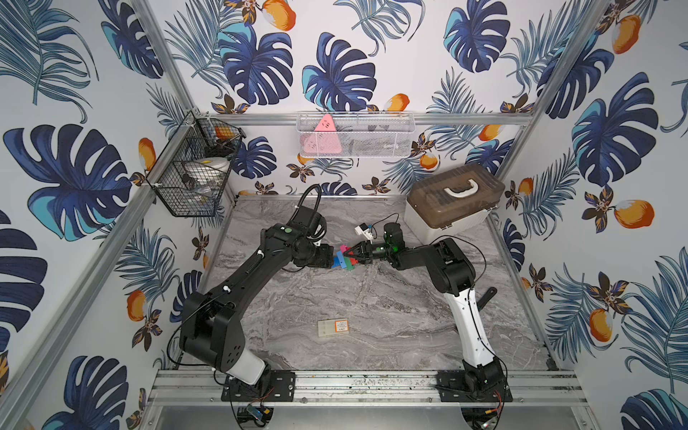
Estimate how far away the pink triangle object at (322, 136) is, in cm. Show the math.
Physical span: about 11.5 cm
Opposite edges: (322, 118), (322, 153)
Span in pixels = 153 - 118 = 35 px
Focal length: about 270 px
Depth = focal length * physical span / span in pixels = 270 * 11.5 / 35 = 88.7 cm
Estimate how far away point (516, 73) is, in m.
0.848
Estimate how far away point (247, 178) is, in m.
1.200
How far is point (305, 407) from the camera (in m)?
0.739
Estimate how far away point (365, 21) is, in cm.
74.2
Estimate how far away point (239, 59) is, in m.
0.814
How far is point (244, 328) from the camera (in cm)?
87.2
